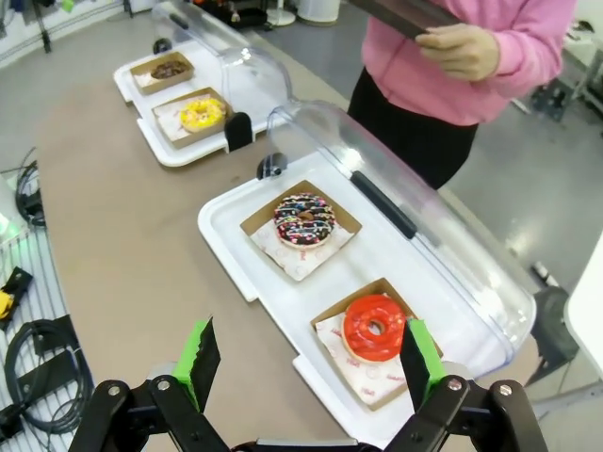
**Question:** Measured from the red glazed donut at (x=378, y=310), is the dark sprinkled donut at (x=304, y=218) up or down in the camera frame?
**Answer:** Up

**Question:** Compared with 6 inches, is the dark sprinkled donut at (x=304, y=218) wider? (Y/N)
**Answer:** N

